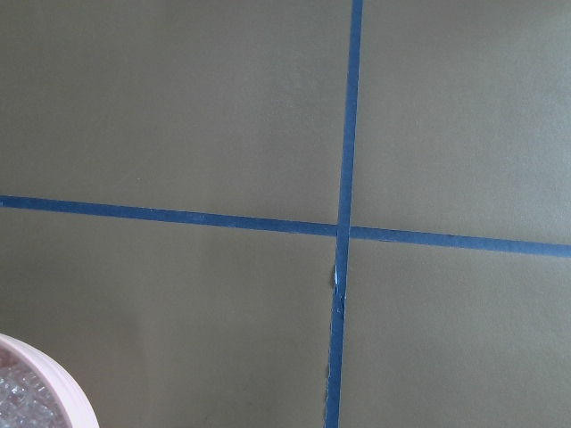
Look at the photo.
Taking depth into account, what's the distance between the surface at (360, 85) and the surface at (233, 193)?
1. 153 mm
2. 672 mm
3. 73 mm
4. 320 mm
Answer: 1
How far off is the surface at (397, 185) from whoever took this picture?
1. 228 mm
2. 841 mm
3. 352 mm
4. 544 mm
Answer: 3
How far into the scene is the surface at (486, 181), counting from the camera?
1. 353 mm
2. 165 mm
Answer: 1
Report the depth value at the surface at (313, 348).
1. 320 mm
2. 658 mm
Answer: 1
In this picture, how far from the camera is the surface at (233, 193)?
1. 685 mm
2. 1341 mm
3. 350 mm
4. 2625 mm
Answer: 3
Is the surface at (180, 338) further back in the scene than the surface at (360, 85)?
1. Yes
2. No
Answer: 2
